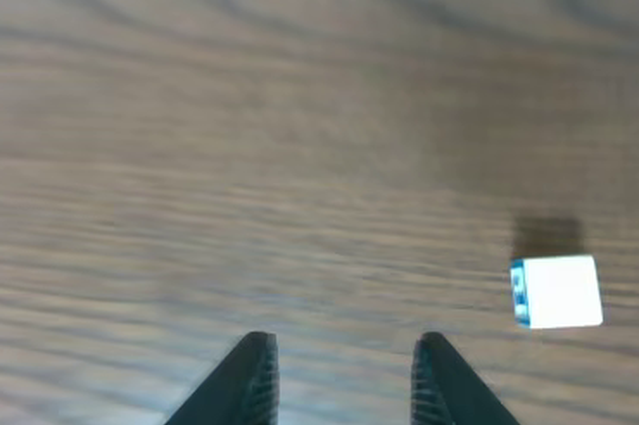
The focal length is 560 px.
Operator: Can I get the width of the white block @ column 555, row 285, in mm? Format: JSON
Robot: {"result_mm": 36}
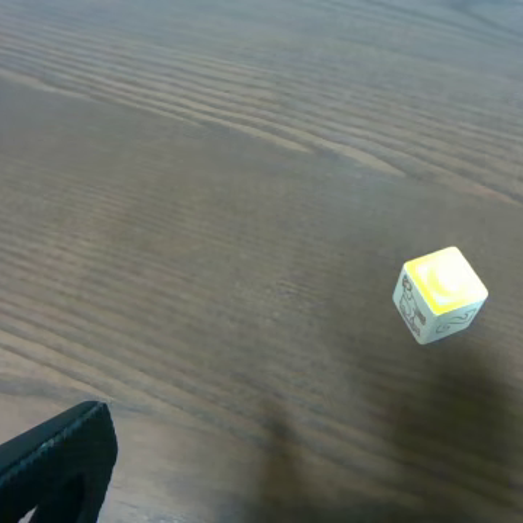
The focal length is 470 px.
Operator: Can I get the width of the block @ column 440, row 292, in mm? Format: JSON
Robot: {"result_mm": 40}
